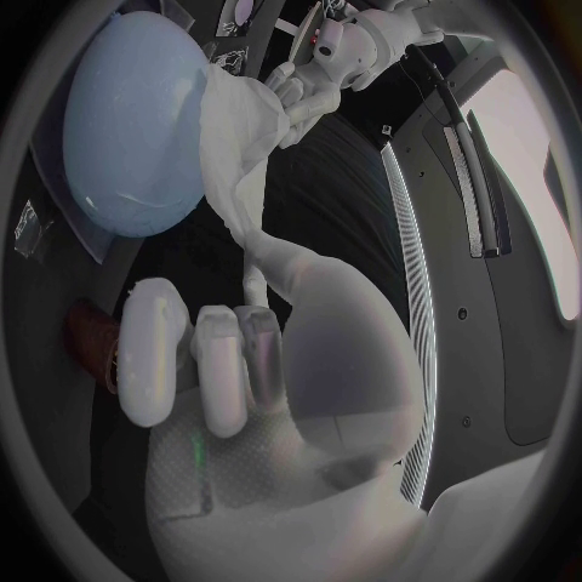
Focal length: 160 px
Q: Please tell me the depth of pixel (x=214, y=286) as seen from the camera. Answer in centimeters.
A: roughly 63.6 cm
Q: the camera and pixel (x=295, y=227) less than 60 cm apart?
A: no
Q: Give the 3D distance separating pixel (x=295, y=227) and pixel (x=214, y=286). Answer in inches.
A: roughly 21.6 in
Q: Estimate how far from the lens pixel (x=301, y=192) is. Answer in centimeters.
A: roughly 102.3 cm
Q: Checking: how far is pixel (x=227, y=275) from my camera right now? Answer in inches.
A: roughly 26.1 in
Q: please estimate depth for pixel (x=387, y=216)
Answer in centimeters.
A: roughly 153.5 cm
